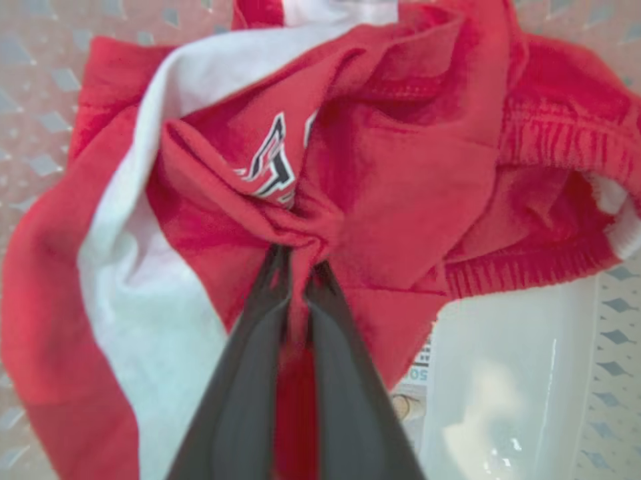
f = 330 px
How far is point x=439, y=381 from me, looking through this camera? A rough figure will do. Tell me briefly. -> I'd estimate 0.16 m.
Of point x=635, y=26 and point x=527, y=393, which has the smaller depth? Tell me briefly. -> It's point x=635, y=26.
depth from camera for point x=550, y=315
A rough figure will do. Tell me briefly. -> Somewhere near 0.16 m.
Say whether point x=587, y=292 is located less than 0.1 m from the camera that shot this. -> No
Where along the depth axis is point x=501, y=398, counting from the camera? A rough figure will do. Tell me briefly. -> Roughly 0.16 m.
what is distance between point x=527, y=393 and point x=439, y=381
A rough figure will do. Tell me briefly. -> The distance is about 0.04 m.
Please determine how far apart point x=587, y=292 and point x=514, y=374 are. A rough figure will do. Tell me briefly. -> roughly 0.05 m
In this picture, how far from the camera is point x=514, y=374? A rough figure will do. Tell me briefly. -> I'd estimate 0.16 m.
